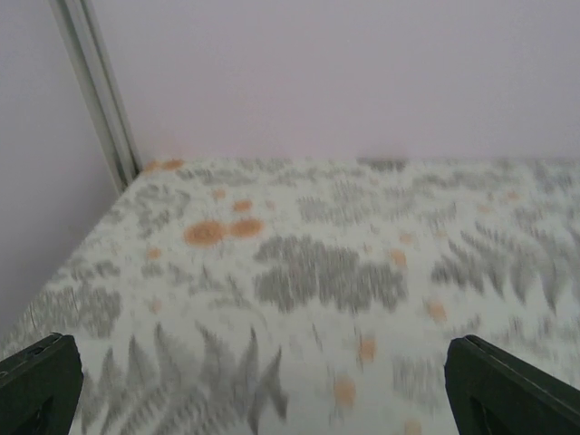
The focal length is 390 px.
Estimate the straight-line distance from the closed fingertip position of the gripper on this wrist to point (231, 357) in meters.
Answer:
0.184

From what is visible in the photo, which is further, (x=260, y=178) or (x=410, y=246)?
(x=260, y=178)

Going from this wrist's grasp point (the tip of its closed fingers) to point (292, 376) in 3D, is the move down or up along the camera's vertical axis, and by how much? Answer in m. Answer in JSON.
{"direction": "down", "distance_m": 0.068}

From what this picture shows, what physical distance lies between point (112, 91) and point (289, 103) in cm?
21.2

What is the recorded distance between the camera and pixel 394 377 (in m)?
0.250

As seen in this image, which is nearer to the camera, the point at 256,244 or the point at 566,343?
the point at 566,343

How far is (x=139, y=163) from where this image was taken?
1.689 feet

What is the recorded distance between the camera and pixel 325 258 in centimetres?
34.0

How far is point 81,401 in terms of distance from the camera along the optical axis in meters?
0.241

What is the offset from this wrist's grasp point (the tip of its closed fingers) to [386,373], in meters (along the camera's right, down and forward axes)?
(0.067, 0.064, 0.157)

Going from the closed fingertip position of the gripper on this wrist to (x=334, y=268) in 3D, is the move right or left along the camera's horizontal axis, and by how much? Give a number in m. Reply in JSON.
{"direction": "right", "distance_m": 0.043}

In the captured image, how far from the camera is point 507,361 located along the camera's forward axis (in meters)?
0.077

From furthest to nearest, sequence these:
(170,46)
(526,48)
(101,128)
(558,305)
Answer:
1. (101,128)
2. (170,46)
3. (526,48)
4. (558,305)

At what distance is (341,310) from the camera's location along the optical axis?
0.294 meters

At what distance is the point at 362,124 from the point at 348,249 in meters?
0.172

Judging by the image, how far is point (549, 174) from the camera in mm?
427

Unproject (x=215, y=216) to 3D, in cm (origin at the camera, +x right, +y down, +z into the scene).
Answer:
(-7.7, -0.1, 40.0)

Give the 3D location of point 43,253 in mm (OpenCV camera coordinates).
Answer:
(-245, 36, 369)

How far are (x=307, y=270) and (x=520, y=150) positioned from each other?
0.957ft

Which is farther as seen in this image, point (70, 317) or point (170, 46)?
point (170, 46)

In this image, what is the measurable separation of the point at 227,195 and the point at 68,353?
350 mm

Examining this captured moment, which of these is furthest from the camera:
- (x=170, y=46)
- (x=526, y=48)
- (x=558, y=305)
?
(x=170, y=46)

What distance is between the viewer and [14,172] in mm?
333

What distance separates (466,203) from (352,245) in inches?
5.07

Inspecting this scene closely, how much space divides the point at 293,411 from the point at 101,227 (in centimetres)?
27.5

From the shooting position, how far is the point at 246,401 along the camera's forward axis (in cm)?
23.9

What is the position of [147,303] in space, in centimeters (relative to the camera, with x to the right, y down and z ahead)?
(-11.5, 6.9, 30.7)
